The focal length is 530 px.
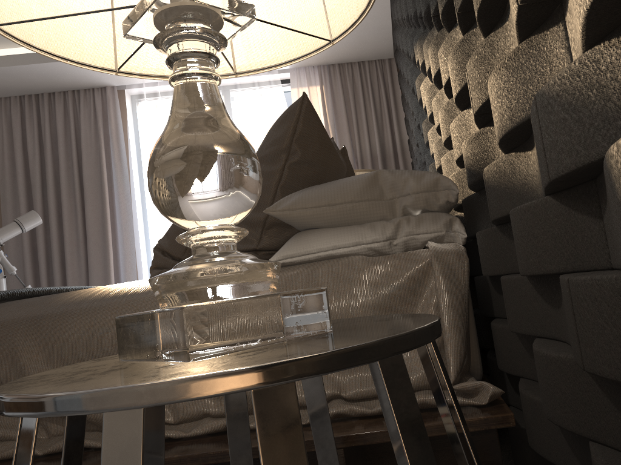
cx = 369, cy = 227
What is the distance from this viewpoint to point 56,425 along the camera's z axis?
1.16 metres

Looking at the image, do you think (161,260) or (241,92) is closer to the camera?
(161,260)

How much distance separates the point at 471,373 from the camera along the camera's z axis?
1.15 m

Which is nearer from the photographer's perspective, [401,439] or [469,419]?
[401,439]

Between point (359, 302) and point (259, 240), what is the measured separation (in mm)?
563

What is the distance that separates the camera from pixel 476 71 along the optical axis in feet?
3.07

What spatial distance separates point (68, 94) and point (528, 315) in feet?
15.8

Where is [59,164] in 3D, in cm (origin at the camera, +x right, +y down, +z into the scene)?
(-258, -52, 444)

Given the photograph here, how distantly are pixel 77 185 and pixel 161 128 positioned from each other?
0.83 metres

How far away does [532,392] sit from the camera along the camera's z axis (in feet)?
2.98

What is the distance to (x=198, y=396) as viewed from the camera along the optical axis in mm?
368

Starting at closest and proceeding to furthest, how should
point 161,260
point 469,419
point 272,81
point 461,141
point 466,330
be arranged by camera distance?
1. point 469,419
2. point 466,330
3. point 461,141
4. point 161,260
5. point 272,81

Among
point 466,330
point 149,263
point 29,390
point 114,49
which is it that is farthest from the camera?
point 149,263

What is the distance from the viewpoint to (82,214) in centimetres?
441

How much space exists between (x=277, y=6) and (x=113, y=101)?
14.3 ft

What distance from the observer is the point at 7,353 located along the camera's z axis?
1.19m

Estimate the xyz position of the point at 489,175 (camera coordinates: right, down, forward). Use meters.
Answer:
(0.21, -0.09, 0.94)

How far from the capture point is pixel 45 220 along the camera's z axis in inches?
174

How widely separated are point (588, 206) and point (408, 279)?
608 millimetres

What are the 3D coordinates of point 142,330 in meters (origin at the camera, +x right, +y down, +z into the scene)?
(-0.23, 0.10, 0.54)

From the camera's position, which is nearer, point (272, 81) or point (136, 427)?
point (136, 427)

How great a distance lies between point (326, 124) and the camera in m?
4.70

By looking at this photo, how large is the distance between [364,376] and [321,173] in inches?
29.0
